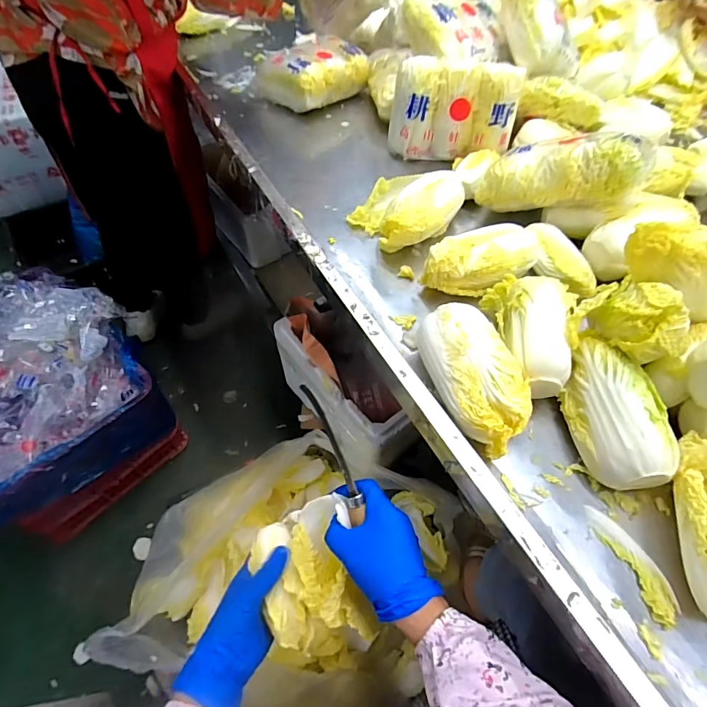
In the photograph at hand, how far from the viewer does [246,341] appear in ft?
4.544

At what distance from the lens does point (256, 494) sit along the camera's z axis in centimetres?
90.9

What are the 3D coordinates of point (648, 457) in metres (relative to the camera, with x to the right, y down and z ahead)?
(0.246, 0.087, 0.354)

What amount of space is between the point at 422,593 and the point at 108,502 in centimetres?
103.7

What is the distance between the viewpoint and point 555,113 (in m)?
0.675

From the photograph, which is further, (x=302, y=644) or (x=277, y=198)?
(x=277, y=198)

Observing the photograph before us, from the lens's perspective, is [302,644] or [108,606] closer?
[302,644]

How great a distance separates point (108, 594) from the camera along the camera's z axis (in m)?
1.017

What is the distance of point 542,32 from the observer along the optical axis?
24.80 inches

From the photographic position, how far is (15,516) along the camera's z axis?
0.882 meters

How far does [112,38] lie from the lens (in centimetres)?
68.5

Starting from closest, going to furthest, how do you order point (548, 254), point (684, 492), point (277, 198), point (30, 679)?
1. point (684, 492)
2. point (548, 254)
3. point (277, 198)
4. point (30, 679)

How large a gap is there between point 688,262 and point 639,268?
40 mm

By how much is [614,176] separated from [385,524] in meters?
0.468

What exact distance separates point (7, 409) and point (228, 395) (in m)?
0.546

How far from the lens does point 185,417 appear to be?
4.321ft

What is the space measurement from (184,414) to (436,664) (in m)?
1.154

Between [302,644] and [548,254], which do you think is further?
[548,254]

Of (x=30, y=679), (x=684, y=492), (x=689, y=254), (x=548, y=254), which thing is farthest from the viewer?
(x=30, y=679)

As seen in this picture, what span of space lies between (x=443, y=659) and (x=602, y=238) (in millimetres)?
480

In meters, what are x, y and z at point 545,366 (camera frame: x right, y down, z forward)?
(0.179, 0.012, 0.395)

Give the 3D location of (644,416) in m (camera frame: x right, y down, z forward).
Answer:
(0.250, 0.054, 0.365)

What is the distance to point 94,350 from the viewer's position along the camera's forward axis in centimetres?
100.4
